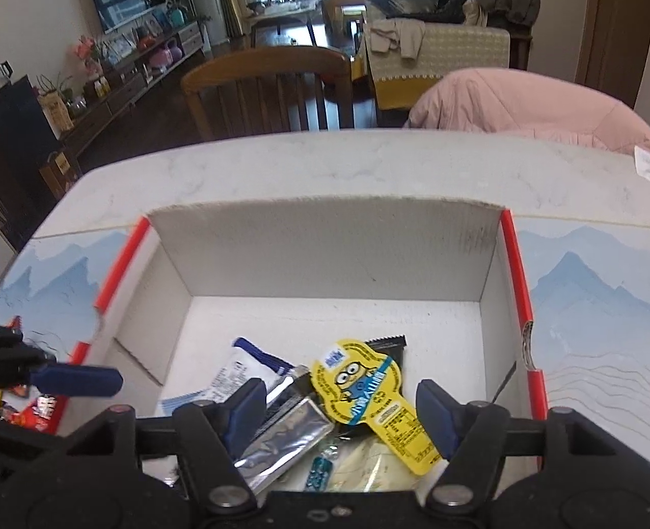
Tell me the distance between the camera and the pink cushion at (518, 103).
22.3in.
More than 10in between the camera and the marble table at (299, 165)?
Yes.
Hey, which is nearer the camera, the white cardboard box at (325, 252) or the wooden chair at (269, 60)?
The white cardboard box.
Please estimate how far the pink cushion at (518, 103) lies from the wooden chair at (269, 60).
23.1in.
